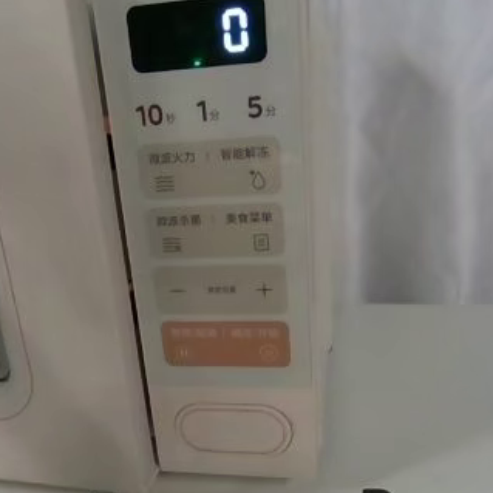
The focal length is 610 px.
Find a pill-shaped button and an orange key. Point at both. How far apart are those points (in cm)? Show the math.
Pill-shaped button: pixel (234, 430), depth ≈ 29.5 cm
Orange key: pixel (227, 343), depth ≈ 27.6 cm
Difference in the image plane ≈ 4.3 cm
Depth difference = 29.5 − 27.6 = 1.9 cm
Total distance = √(difference in the image plane² + depth difference²) = √(4.3² + 1.9²) = 4.7 cm
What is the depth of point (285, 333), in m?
0.269
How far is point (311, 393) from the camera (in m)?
0.279
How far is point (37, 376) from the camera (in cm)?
30.7
